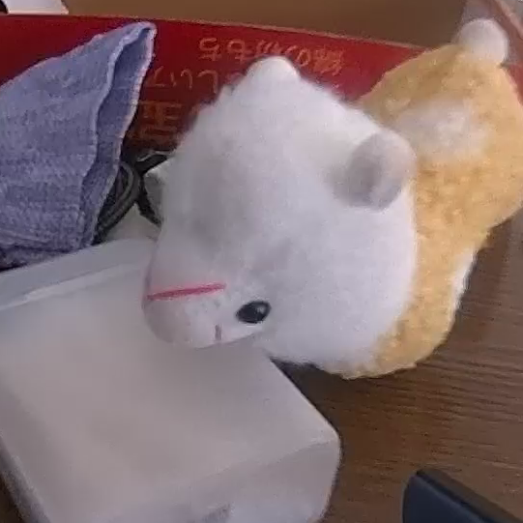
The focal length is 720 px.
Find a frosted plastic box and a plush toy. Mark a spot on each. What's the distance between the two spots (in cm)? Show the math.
Frosted plastic box: pixel (156, 466), depth ≈ 14.5 cm
Plush toy: pixel (327, 226), depth ≈ 14.5 cm
Gap across the image ≈ 6.0 cm
Depth gap = 14.5 - 14.5 = 0.0 cm
Distance = √(gap across the image² + depth gap²) = √(6.0² + 0.0²) = 6.0 cm
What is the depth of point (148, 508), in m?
0.14
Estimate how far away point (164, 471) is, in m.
0.14
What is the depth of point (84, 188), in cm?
22.1
